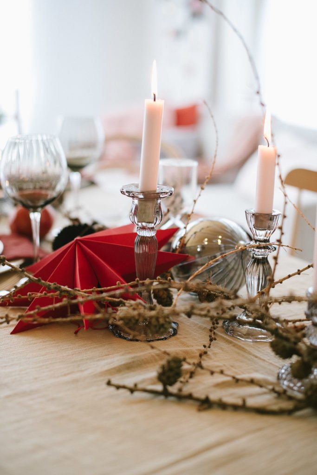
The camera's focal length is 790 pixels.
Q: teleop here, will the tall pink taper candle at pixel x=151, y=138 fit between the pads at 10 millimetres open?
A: Nope.
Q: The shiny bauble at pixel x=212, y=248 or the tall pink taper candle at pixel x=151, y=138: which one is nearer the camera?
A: The tall pink taper candle.
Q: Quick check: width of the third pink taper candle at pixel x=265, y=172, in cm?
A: About 2.1 centimetres.
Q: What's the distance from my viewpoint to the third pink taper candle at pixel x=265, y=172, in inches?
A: About 37.7 inches.
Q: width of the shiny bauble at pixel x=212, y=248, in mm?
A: About 106 millimetres.
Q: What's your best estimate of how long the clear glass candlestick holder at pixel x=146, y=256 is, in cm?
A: About 18.0 centimetres.
